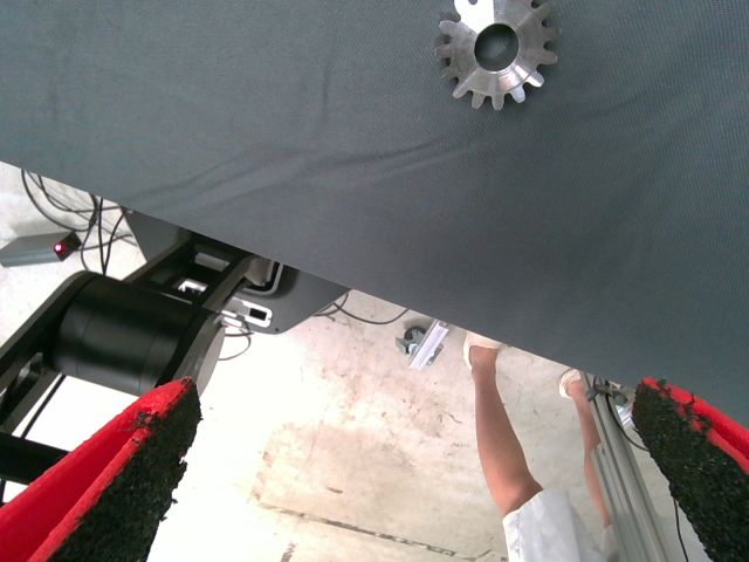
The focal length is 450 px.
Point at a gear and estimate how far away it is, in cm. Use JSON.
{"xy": [461, 35], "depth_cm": 15.4}
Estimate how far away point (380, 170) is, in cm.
21.2
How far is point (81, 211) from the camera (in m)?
1.398
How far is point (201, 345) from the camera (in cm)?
51.6
